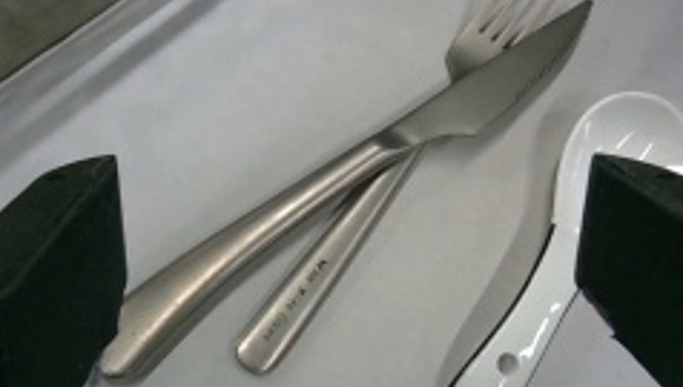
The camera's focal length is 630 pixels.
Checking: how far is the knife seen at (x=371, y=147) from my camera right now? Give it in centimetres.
It's 20.9 cm away.
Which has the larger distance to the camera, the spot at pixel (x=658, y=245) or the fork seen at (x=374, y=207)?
That would be the fork seen at (x=374, y=207).
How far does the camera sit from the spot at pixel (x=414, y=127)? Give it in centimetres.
It's 21.5 cm away.
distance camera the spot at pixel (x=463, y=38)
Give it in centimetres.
Depth: 24.8 cm.
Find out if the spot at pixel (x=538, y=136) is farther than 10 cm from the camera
yes
